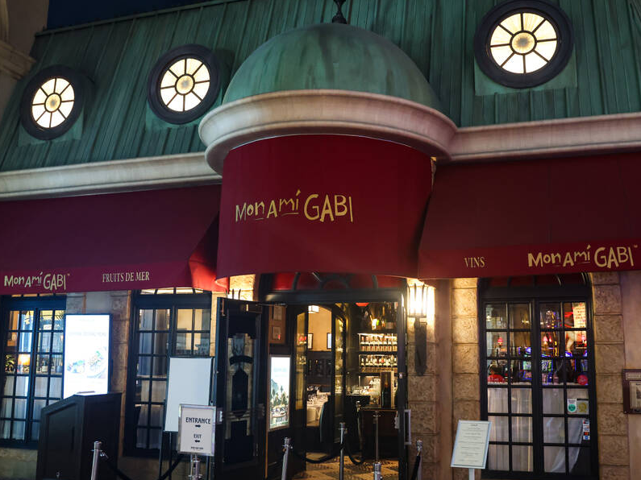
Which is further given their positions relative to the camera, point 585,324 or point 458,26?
point 458,26

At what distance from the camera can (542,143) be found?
332 inches

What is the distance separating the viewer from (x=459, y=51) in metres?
9.53

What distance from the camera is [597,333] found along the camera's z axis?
8017mm

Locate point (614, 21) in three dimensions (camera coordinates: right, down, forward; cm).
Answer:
(421, -314, 880)

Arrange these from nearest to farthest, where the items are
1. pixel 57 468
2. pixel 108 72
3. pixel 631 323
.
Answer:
pixel 631 323 < pixel 57 468 < pixel 108 72

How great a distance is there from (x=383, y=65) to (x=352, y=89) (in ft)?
2.13

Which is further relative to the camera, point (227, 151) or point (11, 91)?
point (11, 91)

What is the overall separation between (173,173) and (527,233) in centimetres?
568

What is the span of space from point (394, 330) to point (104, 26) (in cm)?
865

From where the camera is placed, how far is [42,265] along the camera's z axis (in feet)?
32.8

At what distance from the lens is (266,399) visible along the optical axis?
936cm

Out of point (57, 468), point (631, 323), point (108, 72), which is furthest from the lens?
point (108, 72)

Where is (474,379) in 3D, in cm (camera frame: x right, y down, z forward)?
(211, 192, 848)

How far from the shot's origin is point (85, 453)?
9.46 meters

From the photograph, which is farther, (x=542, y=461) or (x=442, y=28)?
(x=442, y=28)

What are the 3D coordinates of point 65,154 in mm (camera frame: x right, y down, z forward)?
(-4471, -1509, 11483)

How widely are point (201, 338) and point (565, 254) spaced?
5775 mm

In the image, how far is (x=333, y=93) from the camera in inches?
296

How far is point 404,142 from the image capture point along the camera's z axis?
807cm

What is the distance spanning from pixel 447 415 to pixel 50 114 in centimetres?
892

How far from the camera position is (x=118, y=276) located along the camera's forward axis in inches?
370

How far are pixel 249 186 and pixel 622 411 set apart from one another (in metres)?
5.52
